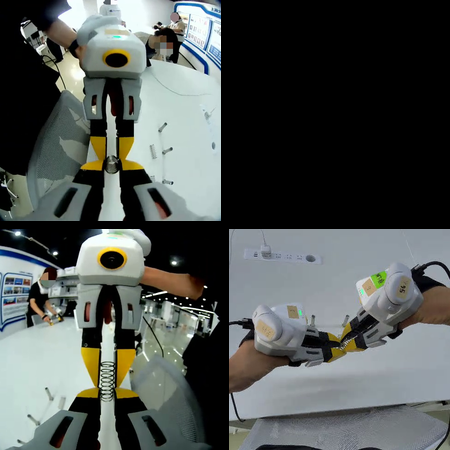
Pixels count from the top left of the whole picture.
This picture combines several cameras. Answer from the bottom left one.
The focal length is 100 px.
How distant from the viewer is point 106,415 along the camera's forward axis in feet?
0.746

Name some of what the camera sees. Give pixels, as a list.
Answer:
- spring [107, 381]

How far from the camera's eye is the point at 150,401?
0.873 ft

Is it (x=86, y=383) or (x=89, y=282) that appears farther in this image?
(x=86, y=383)

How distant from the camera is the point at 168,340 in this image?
4074 mm

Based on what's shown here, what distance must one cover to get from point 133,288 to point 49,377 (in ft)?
1.378

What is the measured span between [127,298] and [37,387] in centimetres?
40.1

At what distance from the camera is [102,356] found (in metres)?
0.559

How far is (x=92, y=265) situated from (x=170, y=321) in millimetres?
6526

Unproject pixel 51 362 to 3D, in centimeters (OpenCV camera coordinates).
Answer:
(-30.2, 11.6, 42.5)

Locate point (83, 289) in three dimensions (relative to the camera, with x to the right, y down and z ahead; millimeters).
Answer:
(-33, -63, 107)

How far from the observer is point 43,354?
1.555 feet

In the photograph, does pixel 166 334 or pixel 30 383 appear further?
pixel 166 334

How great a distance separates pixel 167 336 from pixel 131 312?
5163 millimetres

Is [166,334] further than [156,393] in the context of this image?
Yes

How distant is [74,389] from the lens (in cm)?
30.3

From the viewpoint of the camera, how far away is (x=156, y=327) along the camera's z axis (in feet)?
17.409

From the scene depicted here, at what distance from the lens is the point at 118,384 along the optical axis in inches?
4.06
